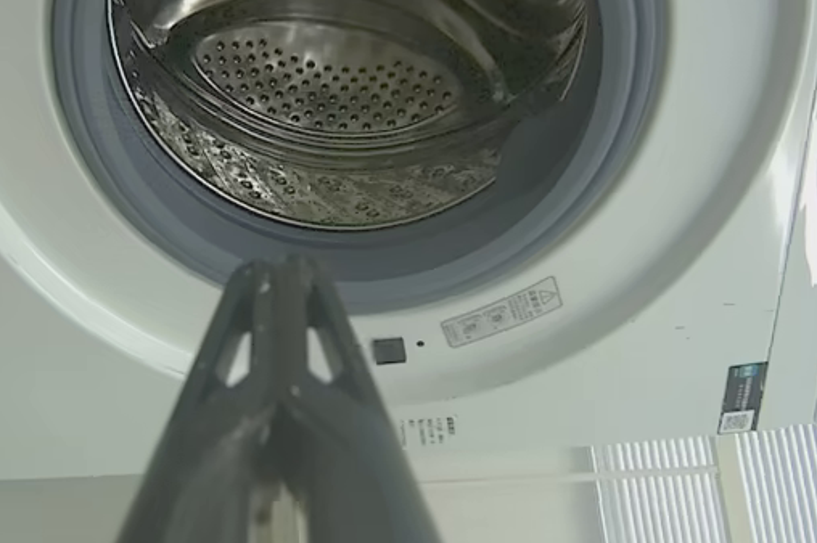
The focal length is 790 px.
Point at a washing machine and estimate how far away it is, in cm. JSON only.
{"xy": [460, 42], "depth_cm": 76.8}
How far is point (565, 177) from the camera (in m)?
0.476
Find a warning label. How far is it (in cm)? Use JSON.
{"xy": [537, 299], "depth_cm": 53.0}
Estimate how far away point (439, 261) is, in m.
0.525
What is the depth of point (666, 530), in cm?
170.6
